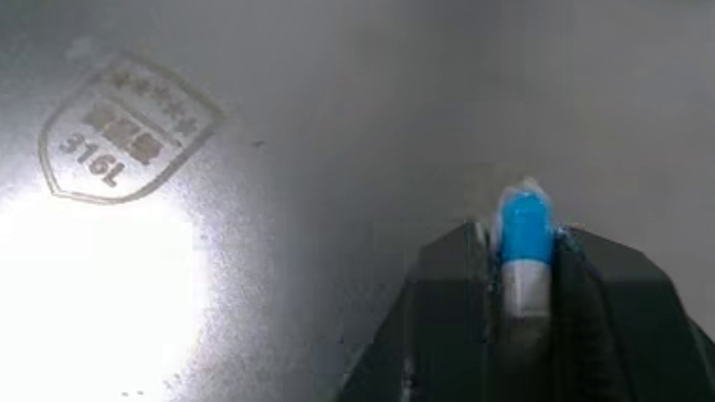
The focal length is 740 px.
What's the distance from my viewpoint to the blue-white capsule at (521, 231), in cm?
I'd say 10.0 cm.

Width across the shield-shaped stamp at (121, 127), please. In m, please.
Maybe 0.024 m.

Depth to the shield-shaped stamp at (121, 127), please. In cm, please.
Estimated at 10.8 cm.

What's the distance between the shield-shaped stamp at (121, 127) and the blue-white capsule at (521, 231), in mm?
That's roughly 61 mm.

